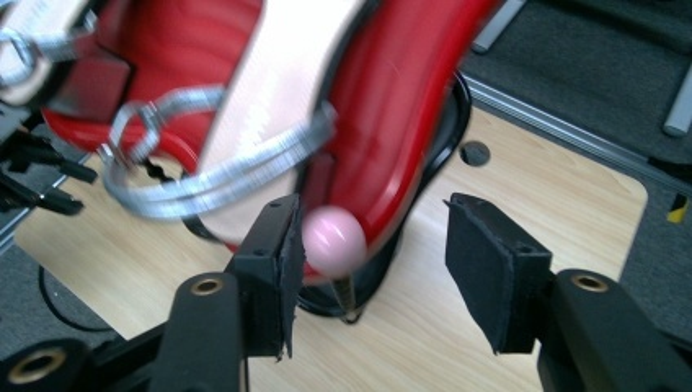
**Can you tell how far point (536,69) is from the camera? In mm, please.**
Approximately 1355 mm

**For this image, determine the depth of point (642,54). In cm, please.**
Approximately 135.2 cm

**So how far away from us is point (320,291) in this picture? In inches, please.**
Approximately 15.5 in

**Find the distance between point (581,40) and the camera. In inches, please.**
Approximately 55.1 in

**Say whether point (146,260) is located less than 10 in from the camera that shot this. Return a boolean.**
False

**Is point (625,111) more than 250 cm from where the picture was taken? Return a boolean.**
False

